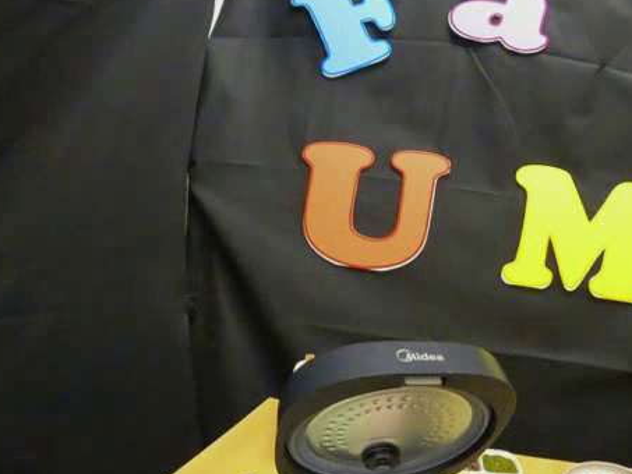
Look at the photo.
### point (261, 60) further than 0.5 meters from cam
yes

